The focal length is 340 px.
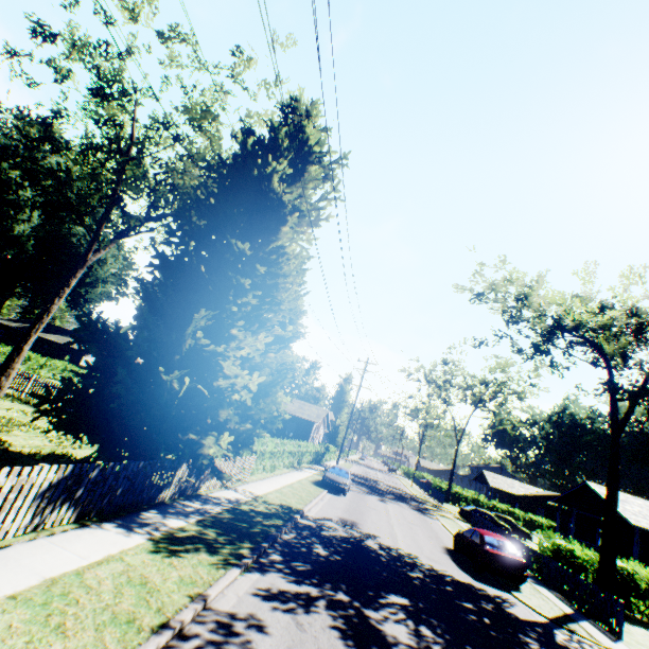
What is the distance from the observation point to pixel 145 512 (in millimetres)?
9094

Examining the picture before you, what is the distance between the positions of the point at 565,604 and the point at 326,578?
41.5 feet

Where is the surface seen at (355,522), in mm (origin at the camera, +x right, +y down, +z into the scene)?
(1554, 9841, 16900)

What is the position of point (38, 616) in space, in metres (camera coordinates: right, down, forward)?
(-3.78, 3.86, 4.53)

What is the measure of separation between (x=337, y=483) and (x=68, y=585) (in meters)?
20.2

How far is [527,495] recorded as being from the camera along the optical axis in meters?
56.0

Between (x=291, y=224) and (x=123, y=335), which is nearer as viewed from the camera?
(x=123, y=335)

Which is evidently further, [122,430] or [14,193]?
[14,193]

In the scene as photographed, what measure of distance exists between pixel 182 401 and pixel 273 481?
11996 mm

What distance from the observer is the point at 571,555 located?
18.0m

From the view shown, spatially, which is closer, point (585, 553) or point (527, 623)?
point (527, 623)

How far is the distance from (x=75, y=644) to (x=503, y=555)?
636 inches

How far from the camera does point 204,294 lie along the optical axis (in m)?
11.6

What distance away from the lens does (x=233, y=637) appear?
18.3 feet

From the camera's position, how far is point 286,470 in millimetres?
26834

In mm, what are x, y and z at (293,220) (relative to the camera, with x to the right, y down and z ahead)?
(-1115, -3720, 12063)

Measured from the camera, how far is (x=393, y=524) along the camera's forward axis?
64.7 ft

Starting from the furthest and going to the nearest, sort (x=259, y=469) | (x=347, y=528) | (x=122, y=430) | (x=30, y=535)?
(x=259, y=469) > (x=347, y=528) > (x=122, y=430) > (x=30, y=535)

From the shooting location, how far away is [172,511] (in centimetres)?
980

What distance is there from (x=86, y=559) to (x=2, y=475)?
81.5 inches

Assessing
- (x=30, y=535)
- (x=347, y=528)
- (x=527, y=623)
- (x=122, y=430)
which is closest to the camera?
(x=30, y=535)

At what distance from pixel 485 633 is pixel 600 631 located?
24.2 feet

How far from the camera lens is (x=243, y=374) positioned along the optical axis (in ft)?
32.2
